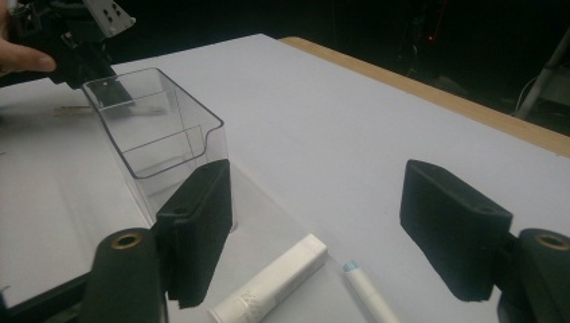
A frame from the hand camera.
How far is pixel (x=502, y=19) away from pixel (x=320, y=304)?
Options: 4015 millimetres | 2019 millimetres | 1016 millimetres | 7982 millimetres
2019 millimetres
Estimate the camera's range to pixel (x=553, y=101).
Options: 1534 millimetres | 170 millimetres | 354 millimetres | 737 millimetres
1534 millimetres
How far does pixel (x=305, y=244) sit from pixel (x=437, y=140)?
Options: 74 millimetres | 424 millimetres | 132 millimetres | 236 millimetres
236 millimetres
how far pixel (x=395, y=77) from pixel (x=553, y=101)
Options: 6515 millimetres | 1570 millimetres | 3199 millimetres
1570 millimetres
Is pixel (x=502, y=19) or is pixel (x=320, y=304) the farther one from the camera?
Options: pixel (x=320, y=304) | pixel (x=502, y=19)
pixel (x=502, y=19)
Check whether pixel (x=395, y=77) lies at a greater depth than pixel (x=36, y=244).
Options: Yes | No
Yes
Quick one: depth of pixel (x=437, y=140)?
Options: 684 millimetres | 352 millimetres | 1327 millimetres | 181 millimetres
352 millimetres
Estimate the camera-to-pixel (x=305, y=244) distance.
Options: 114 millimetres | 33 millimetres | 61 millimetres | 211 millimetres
211 millimetres
